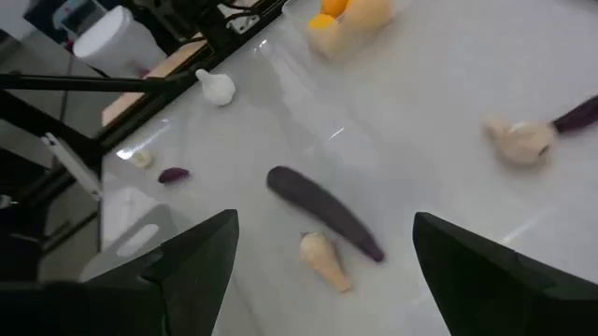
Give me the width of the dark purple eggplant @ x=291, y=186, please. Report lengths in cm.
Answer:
About 2.7 centimeters, judging by the image.
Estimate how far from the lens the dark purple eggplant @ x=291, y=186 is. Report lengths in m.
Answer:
Somewhere near 0.343 meters.
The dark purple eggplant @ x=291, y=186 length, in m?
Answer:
It's 0.147 meters long.
